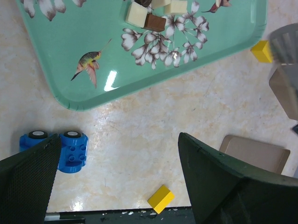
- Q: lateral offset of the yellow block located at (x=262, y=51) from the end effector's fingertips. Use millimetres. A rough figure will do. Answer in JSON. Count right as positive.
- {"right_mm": 300}
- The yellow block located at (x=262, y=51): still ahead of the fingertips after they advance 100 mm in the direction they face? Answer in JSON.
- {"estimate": true}
